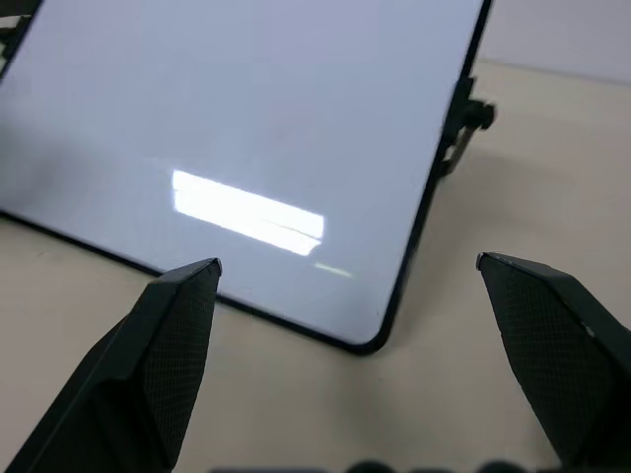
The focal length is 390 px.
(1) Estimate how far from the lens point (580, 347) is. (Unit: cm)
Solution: roughly 6.6 cm
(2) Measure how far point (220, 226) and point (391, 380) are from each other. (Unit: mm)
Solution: roughly 108 mm
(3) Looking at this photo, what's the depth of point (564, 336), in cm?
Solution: roughly 6.9 cm
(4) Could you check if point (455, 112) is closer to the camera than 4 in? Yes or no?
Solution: no
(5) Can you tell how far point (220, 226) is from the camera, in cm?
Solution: roughly 19.4 cm
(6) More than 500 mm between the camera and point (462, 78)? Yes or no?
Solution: no
